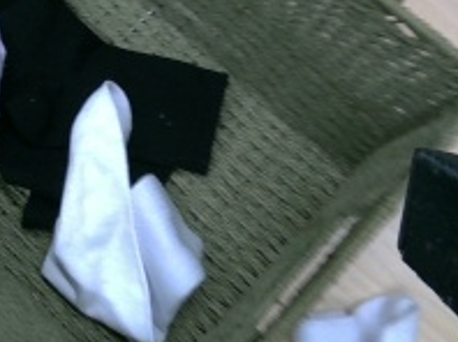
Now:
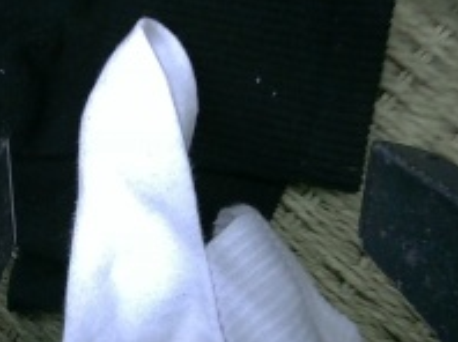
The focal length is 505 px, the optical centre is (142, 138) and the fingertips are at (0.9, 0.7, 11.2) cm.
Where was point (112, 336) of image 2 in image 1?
[82, 232]
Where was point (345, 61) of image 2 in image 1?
[203, 110]
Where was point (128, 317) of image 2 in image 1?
[91, 223]
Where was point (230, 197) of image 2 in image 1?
[145, 171]
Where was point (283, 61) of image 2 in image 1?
[173, 108]
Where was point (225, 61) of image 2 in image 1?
[146, 105]
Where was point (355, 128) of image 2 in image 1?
[205, 143]
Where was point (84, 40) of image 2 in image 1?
[74, 87]
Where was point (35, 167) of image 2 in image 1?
[43, 152]
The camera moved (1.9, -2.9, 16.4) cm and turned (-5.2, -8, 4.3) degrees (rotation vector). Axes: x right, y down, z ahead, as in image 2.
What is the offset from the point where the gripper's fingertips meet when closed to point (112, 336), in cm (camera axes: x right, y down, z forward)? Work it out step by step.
In image 1: (82, 232)
Lens distortion: small
Corrected for the turn = (82, 232) rotated by (5.2, 8, -4.3) degrees = (158, 186)
Disparity in y = 186 - 336 = -150 px
Pixels from centre = 186 - 138 = 48 px
Depth = (focal length · move down - pixels from centre · move ahead) / disparity = (505 · (-2.9) - 48 · 16.4) / (-150) = (-1464.5 - 787.2) / (-150) = -2251.7 / (-150) = 15.0 cm
Right of the camera = (x - centre x) · depth / focal length = (112 - 142) · 15.0 / 505 = -0.9 cm
Down from the camera = (y - centre y) · depth / focal length = (336 - 138) · 15.0 / 505 = 5.9 cm
From the fingertips = (right, down, depth) - fingertips = (-0.9, 5.9, 15.0) - (0.9, 0.7, 11.2) = (-1.8, 5.2, 3.8) cm
Between the fingers? no
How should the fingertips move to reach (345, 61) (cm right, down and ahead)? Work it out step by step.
In image 1: (203, 110)
Lens distortion: small
Corrected for the turn = (203, 110) rotated by (5.2, 8, -4.3) degrees = (273, 55)
Disparity in x = 273 - 345 = -72 px
Pixels from centre = 273 - 142 = 131 px
Depth = (focal length · move right - pixels from centre · move ahead) / disparity = (505 · 1.9 - 131 · 16.4) / (-72) = (959.5 - 2148.4) / (-72) = -1188.9 / (-72) = 16.5 cm
Right of the camera = (x - centre x) · depth / focal length = (345 - 142) · 16.5 / 505 = 6.6 cm
Down from the camera = (y - centre y) · depth / focal length = (61 - 138) · 16.5 / 505 = -2.5 cm
From the fingertips = (right, down, depth) - fingertips = (6.6, -2.5, 16.5) - (0.9, 0.7, 11.2) = (5.7, -3.2, 5.3) cm
Between the fingers? no
